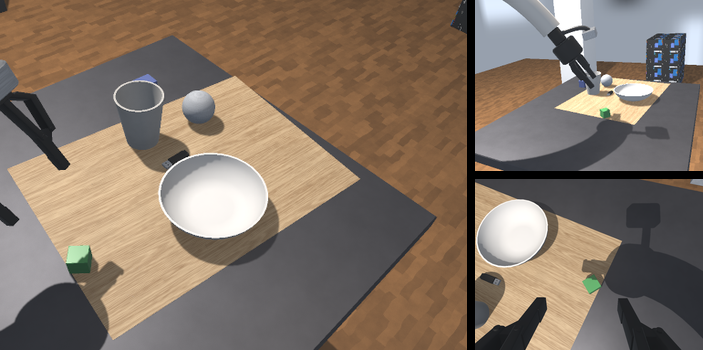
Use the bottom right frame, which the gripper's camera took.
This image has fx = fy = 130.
- Can you tell if the block at [592, 284] is closer to the camera than the bowl at [512, 233]?
- yes
- Any idea how far the block at [592, 284] is from the bowl at [512, 233]?
- approx. 8.9 inches
- What's the depth of the USB stick at [490, 279] in this frame?
- approx. 11.2 inches
- How far does the camera sit from pixel [635, 252]?
- approx. 10.9 inches
- Pixel [635, 252] to pixel [669, 247], how far?
- approx. 2.7 inches
- What's the range from the camera to pixel [579, 259]?
- approx. 11.3 inches
- Tell me how far it is between pixel [556, 253] and the USB stick at [490, 279].
- approx. 5.9 inches
- How far is it from pixel [696, 303] over to pixel [579, 259]?
- approx. 9.2 inches
